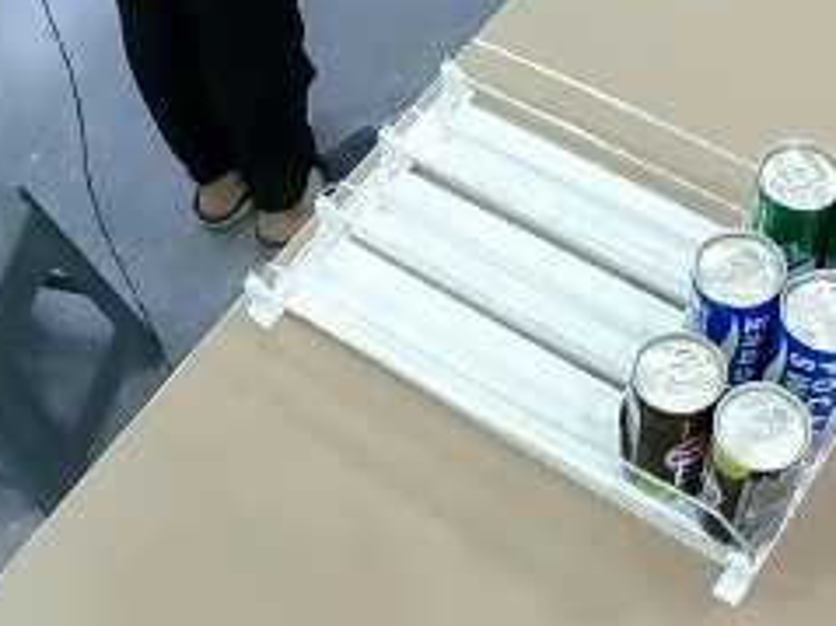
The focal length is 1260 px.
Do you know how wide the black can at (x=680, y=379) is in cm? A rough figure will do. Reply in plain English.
Width-wise, the black can at (x=680, y=379) comes in at 5 centimeters.

